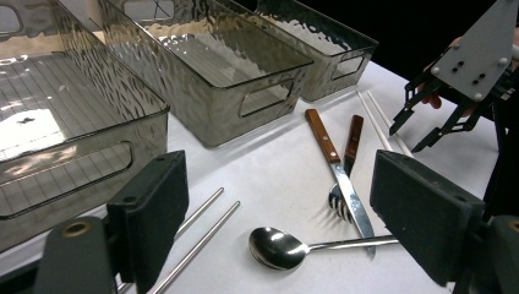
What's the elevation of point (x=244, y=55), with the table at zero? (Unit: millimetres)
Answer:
Approx. 27 mm
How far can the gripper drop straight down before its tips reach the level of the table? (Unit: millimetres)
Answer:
Approx. 124 mm
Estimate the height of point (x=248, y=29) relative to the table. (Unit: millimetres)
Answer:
Approx. 66 mm
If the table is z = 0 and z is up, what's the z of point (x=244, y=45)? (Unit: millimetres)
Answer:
Approx. 41 mm
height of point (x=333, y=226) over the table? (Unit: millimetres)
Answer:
Approx. 0 mm
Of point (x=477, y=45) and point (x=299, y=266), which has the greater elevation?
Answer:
Point (x=477, y=45)
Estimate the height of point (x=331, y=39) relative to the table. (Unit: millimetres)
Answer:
Approx. 44 mm
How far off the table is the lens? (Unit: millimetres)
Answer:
Approx. 204 mm
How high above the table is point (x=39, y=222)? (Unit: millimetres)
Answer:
Approx. 18 mm
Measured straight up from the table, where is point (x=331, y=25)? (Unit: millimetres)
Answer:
Approx. 65 mm
